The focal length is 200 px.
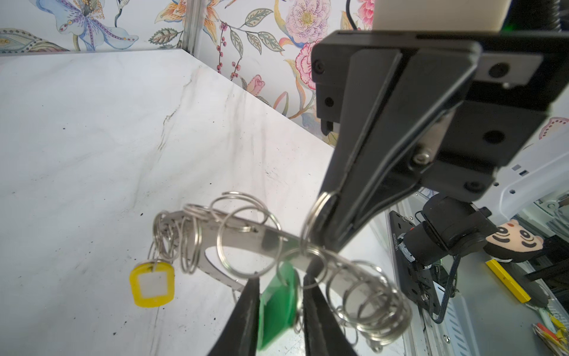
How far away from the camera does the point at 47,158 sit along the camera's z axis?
233 millimetres

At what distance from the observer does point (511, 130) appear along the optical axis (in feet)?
0.274

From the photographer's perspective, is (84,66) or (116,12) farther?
(116,12)

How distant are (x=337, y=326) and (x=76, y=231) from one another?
0.259 meters

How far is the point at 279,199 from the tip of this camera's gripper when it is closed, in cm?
25.8

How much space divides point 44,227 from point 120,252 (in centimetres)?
6.9

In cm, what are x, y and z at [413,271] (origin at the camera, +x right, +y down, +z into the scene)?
(24.1, 16.7, 36.2)

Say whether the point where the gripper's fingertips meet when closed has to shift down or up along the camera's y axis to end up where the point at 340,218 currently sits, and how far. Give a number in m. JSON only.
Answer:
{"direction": "up", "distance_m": 0.037}

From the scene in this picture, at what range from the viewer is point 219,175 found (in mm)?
331

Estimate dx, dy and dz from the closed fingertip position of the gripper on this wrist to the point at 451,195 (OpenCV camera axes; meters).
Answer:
(0.093, -0.040, 0.014)

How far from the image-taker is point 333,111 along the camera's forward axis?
0.131 metres

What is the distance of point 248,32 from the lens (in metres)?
0.604

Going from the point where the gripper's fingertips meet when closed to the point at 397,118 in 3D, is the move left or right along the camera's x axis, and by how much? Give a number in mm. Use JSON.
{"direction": "right", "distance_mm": 43}

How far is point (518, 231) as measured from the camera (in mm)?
519

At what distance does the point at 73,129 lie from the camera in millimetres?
272

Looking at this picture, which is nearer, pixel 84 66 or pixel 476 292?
pixel 84 66

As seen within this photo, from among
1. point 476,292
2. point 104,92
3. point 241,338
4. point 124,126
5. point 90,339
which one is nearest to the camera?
point 241,338

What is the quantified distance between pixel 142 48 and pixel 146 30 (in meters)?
0.044

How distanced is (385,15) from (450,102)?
2.16 inches

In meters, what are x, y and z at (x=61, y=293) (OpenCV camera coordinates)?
(-0.183, 0.094, 0.166)

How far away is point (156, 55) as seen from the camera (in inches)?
20.24

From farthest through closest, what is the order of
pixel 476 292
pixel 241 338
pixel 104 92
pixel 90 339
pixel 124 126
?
pixel 476 292 → pixel 104 92 → pixel 124 126 → pixel 90 339 → pixel 241 338

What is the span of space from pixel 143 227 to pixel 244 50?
58.2 centimetres

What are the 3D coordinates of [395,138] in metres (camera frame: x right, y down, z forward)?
(0.040, -0.011, 0.070)

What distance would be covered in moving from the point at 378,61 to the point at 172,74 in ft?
1.742

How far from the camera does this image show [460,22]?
8.5 centimetres

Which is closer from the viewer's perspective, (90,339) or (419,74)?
(419,74)
